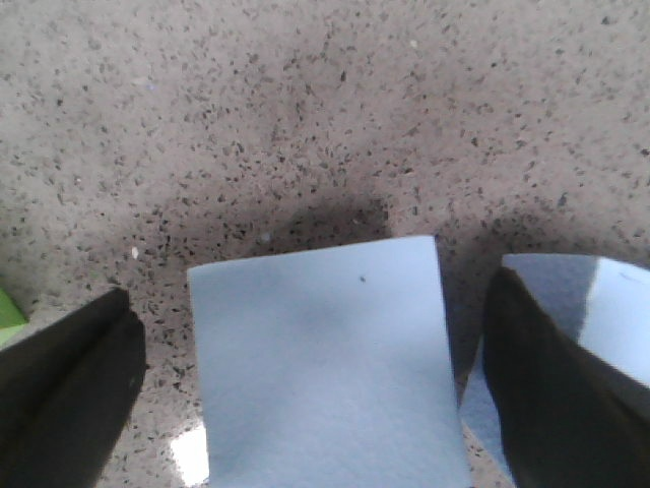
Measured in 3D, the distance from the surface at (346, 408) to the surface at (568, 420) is 51 mm.
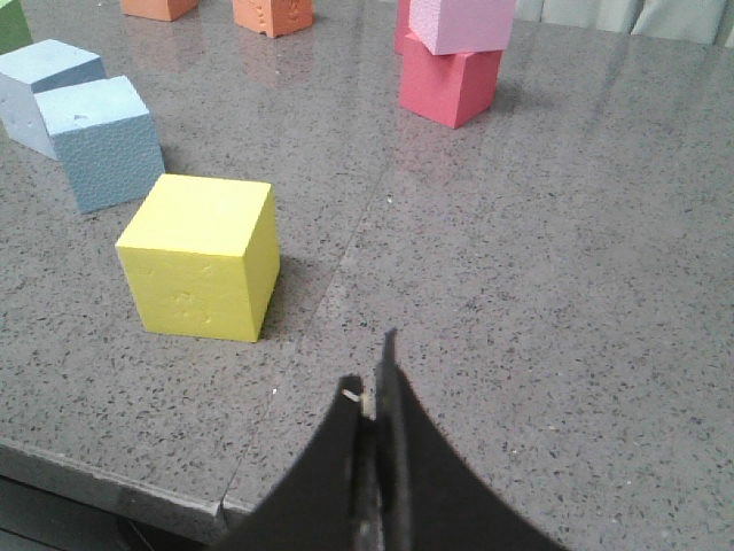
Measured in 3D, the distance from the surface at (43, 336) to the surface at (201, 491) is 129 mm.
